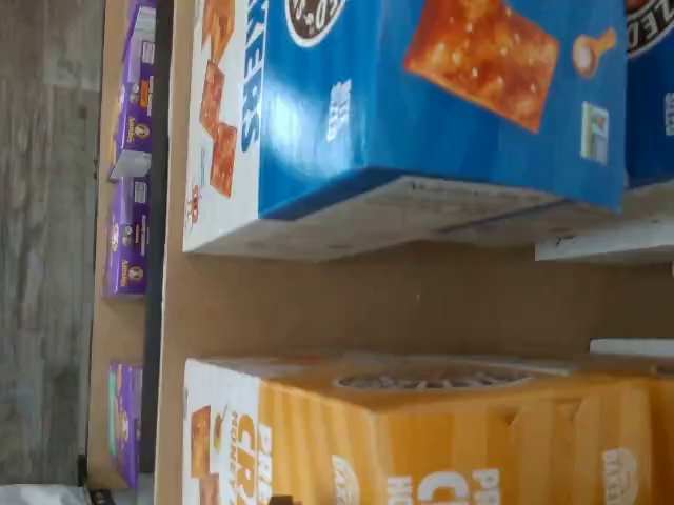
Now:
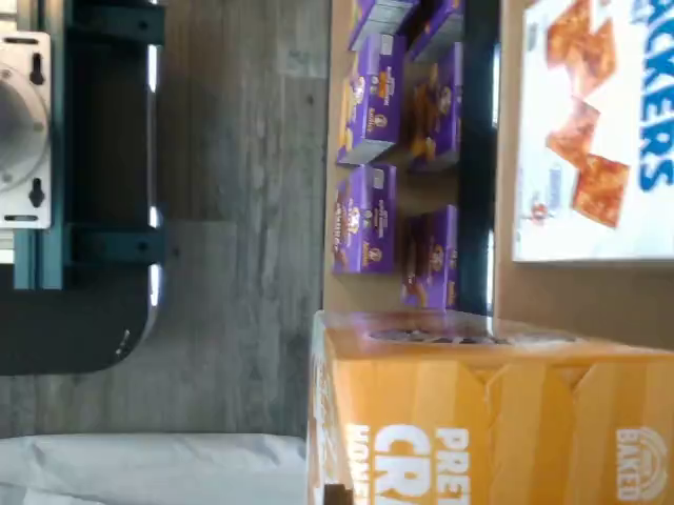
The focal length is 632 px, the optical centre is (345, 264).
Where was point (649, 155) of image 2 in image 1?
[247, 112]
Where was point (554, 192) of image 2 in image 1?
[202, 170]
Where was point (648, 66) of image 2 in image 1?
[249, 18]
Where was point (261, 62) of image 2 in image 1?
[25, 69]
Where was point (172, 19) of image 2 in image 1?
out of view
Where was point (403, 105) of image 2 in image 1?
hidden
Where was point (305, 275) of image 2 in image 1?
[76, 302]
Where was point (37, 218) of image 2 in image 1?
out of view
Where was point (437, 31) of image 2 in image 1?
hidden
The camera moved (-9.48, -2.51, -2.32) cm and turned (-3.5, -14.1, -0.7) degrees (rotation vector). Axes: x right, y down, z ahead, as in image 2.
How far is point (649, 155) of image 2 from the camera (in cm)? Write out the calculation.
Same point in image 1: (247, 112)
Lens distortion: small
Corrected for the turn = (247, 112) rotated by (3.5, 14.1, 0.7) degrees = (405, 71)
Shift in x = 405 - 649 = -244 px
Pixels from centre = 405 - 345 = 60 px
Depth = (focal length * move right - pixels from centre * move ahead) / shift = (632 * (-9.48) - 60 * (-2.32)) / (-244) = (-5991.36 - (-139.2)) / (-244) = -5852.16 / (-244) = 24.0 cm
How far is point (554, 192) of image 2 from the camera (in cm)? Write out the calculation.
Same point in image 1: (202, 170)
Lens distortion: small
Corrected for the turn = (202, 170) rotated by (3.5, 14.1, 0.7) degrees = (361, 132)
Shift in x = 361 - 554 = -193 px
Pixels from centre = 361 - 345 = 16 px
Depth = (focal length * move right - pixels from centre * move ahead) / shift = (632 * (-9.48) - 16 * (-2.32)) / (-193) = (-5991.36 - (-37.12)) / (-193) = -5954.24 / (-193) = 30.9 cm
